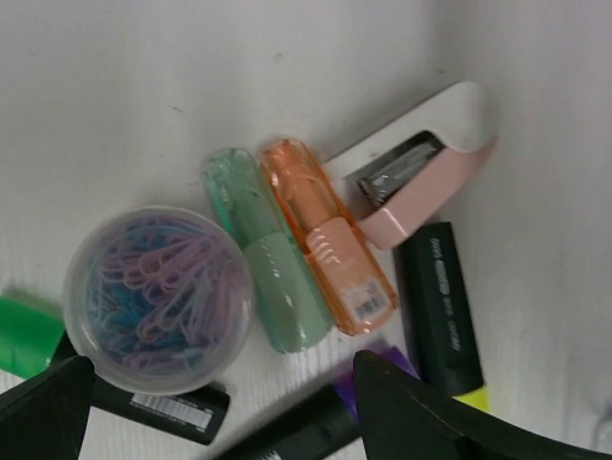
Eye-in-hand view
Query: Teleop here, how wide is the orange pen located at <358, 294> so I can set the jaws?
A) 15.0 cm
B) 4.3 cm
C) 8.1 cm
D) 2.3 cm
Result: D) 2.3 cm
Query: Estimate the distance that separates the orange pen located at <358, 294> and the green pen located at <290, 304>.
A) 2.8 cm
B) 4.0 cm
Result: A) 2.8 cm
Query: How big is the orange pen located at <358, 294> along its longest side?
A) 8.4 cm
B) 5.0 cm
Result: A) 8.4 cm
Query: Please tell me the depth of the orange pen located at <358, 294> as seen from the camera.
A) 36.7 cm
B) 68.7 cm
C) 19.6 cm
D) 128.5 cm
Result: C) 19.6 cm
Query: Let me know the depth of the green pen located at <290, 304>.
A) 6.4 cm
B) 11.2 cm
C) 19.5 cm
D) 3.7 cm
Result: C) 19.5 cm
